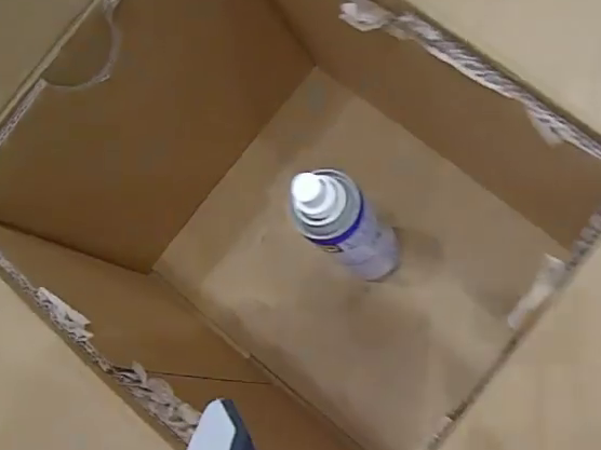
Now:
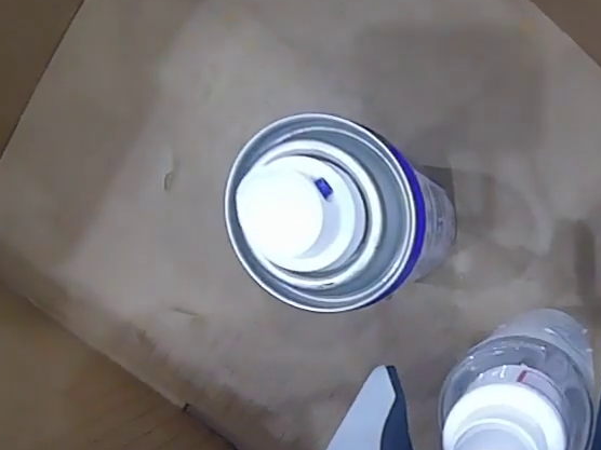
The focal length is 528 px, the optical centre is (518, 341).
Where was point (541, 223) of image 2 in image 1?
[445, 251]
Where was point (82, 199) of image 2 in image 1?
[218, 249]
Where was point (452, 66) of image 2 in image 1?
[402, 181]
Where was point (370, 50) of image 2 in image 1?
[365, 177]
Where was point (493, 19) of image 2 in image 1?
[422, 160]
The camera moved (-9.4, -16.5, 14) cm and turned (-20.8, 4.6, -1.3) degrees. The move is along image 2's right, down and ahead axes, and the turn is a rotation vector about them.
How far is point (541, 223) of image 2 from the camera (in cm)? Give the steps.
Match in image 1: (445, 251)
Lens distortion: small
With the camera's turn undone = (445, 251) rotated by (20.8, -4.6, 1.3) degrees = (392, 24)
Disparity in y = 24 − 223 = -199 px
Pixels from centre = 24 − 341 = -317 px
Depth = (focal length × move down − pixels from centre × move ahead) / disparity = (528 × (-16.5) − (-317) × 14) / (-199) = (-8712 − (-4438)) / (-199) = -4274 / (-199) = 21.5 cm
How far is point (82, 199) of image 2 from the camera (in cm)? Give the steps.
Match in image 1: (218, 249)
Lens distortion: too large to triangulate
Estimated depth ≈ 21.0 cm
